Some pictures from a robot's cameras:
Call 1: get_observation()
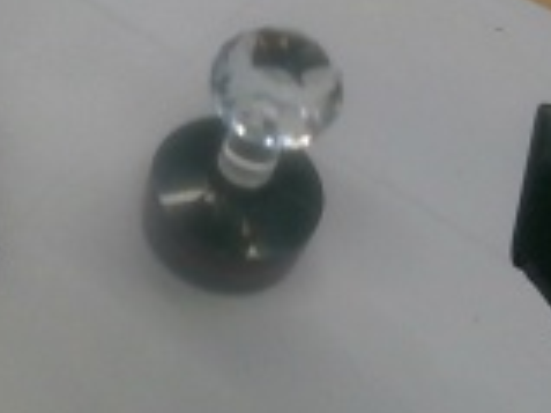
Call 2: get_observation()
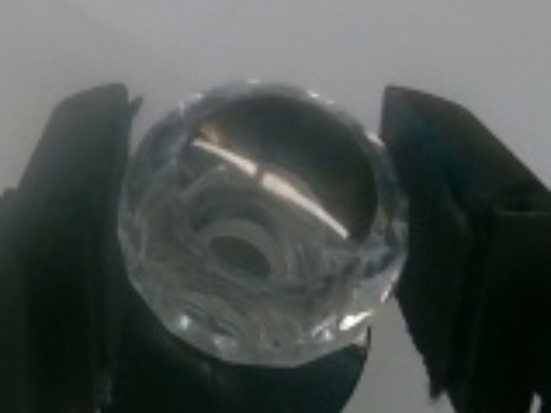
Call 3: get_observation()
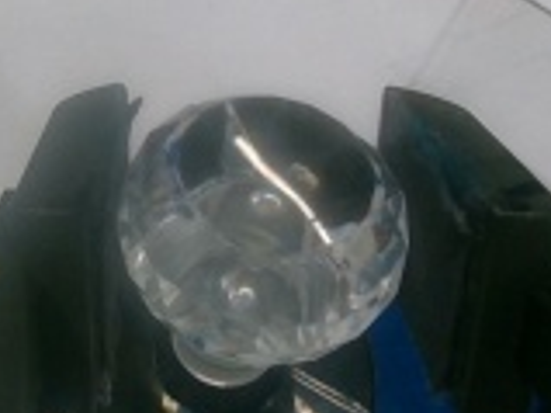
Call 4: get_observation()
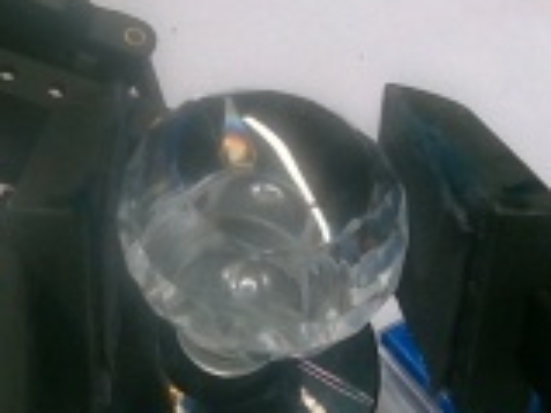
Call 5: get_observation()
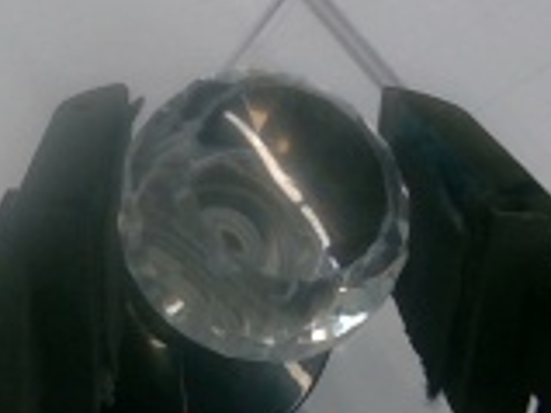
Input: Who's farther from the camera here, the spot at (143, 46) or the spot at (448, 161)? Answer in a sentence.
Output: The spot at (143, 46) lies farther out.
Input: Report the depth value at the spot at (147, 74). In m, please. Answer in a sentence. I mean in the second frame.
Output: Its depth is about 0.202 metres.
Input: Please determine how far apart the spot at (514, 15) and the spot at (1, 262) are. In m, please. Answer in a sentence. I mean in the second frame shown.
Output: My estimate is 0.205 metres.
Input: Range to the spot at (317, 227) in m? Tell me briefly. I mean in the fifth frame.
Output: Around 0.091 metres.
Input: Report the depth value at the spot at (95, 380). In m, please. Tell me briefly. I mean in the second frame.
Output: Maybe 0.082 metres.
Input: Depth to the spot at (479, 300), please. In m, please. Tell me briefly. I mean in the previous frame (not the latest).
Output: Looks like 0.083 metres.
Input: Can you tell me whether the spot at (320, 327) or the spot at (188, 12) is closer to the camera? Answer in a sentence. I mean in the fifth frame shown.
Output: The spot at (320, 327) is nearer.
